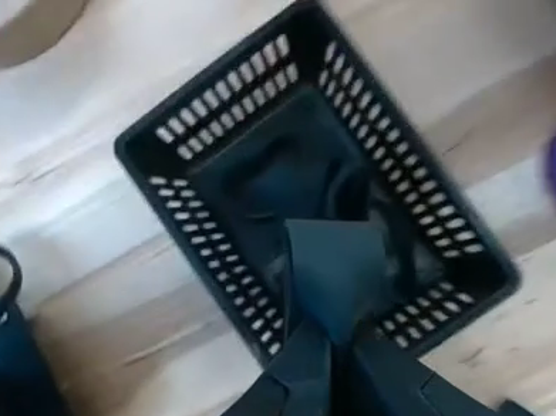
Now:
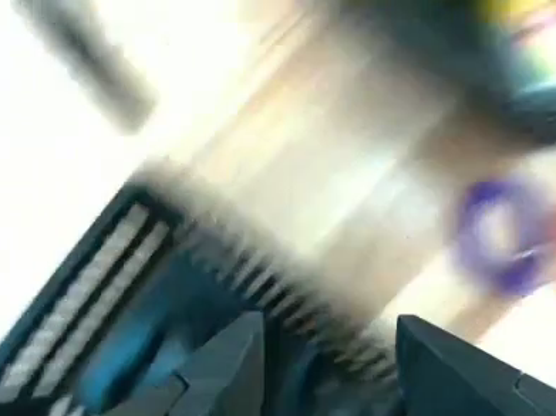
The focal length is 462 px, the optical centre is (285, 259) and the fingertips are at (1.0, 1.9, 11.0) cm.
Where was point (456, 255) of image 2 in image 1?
[544, 167]
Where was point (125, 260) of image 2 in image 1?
[276, 71]
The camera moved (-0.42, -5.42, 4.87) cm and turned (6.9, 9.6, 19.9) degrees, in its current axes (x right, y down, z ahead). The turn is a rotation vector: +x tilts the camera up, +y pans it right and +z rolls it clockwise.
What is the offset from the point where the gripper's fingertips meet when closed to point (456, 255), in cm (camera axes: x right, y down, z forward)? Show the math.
In image 1: (544, 167)
Lens distortion: small
Corrected for the turn = (544, 167) rotated by (-6.9, -9.6, -19.9) degrees = (414, 165)
Disparity in y = 165 − 255 = -90 px
Pixels from centre = 165 − 259 = -94 px
Depth = (focal length × move down − pixels from centre × move ahead) ÷ disparity = (462 × (-5.42) − (-94) × 4.87) ÷ (-90) = (-2504.04 − (-457.78)) ÷ (-90) = -2046.26 ÷ (-90) = 22.7 cm
Right of the camera = (x − centre x) × depth ÷ focal length = (456 − 285) × 22.7 ÷ 462 = 8.4 cm
Down from the camera = (y − centre y) × depth ÷ focal length = (255 − 259) × 22.7 ÷ 462 = -0.2 cm
From the fingertips = (right, down, depth) − fingertips = (8.4, -0.2, 22.7) − (1.0, 1.9, 11.0) = (7.4, -2.1, 11.7) cm
If I closed now, would that point be between the fingertips? no
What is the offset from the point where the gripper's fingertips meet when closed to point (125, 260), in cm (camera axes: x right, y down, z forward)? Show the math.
In image 1: (276, 71)
Lens distortion: small
Corrected for the turn = (276, 71) rotated by (-6.9, -9.6, -19.9) degrees = (147, 155)
Disparity in y = 155 − 260 = -105 px
Pixels from centre = 155 − 259 = -104 px
Depth = (focal length × move down − pixels from centre × move ahead) ÷ disparity = (462 × (-5.42) − (-104) × 4.87) ÷ (-105) = (-2504.04 − (-506.48)) ÷ (-105) = -1997.56 ÷ (-105) = 19.0 cm
Right of the camera = (x − centre x) × depth ÷ focal length = (125 − 285) × 19.0 ÷ 462 = -6.6 cm
Down from the camera = (y − centre y) × depth ÷ focal length = (260 − 259) × 19.0 ÷ 462 = 0.0 cm
From the fingertips = (right, down, depth) − fingertips = (-6.6, 0.0, 19.0) − (1.0, 1.9, 11.0) = (-7.6, -1.9, 8.0) cm
If I closed now, would that point be between the fingertips? no
